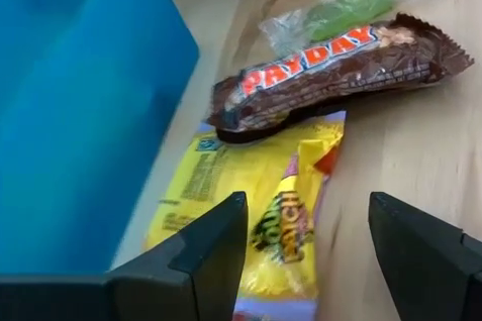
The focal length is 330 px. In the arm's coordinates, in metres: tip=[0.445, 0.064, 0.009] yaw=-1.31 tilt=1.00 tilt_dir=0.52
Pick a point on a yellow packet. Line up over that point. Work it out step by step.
Yellow packet: pixel (257, 201)
Spot straight below the gripper: (310, 205)
Error right in the picture ≈ -0.019 m
Error up in the picture ≈ 0.004 m
Picture right, in the arm's axes = (cos(yaw), sin(yaw)) = (cos(-1.31), sin(-1.31)) = (0.258, -0.966)
Picture up, in the arm's axes = (-sin(yaw), cos(yaw)) = (0.966, 0.258)
Move = error right × picture right + error up × picture up = -0.019 × (0.258, -0.966) + 0.004 × (0.966, 0.258) = (-0.001, 0.019) m
Target = tip + move = (0.445, 0.064) + (-0.001, 0.019) = (0.444, 0.083) m
Length of the move = √((-0.001)² + 0.019²) = 0.019 m
Lined up already (within 0.02 m)? 0.019 < 0.02, so yes
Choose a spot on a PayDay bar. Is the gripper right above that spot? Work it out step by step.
PayDay bar: pixel (343, 60)
Spot straight below the gripper: (310, 205)
Error right in the picture ≈ 0.020 m
Error up in the picture ≈ 0.048 m
Picture right, in the arm's axes = (cos(yaw), sin(yaw)) = (cos(-1.31), sin(-1.31)) = (0.258, -0.966)
Picture up, in the arm's axes = (-sin(yaw), cos(yaw)) = (0.966, 0.258)
Move = error right × picture right + error up × picture up = 0.020 × (0.258, -0.966) + 0.048 × (0.966, 0.258) = (0.052, -0.007) m
Target = tip + move = (0.445, 0.064) + (0.052, -0.007) = (0.497, 0.057) m
Length of the move = √(0.052² + (-0.007)²) = 0.052 m
Lined up (within 0.02 m)? 0.052 ≥ 0.02, so no
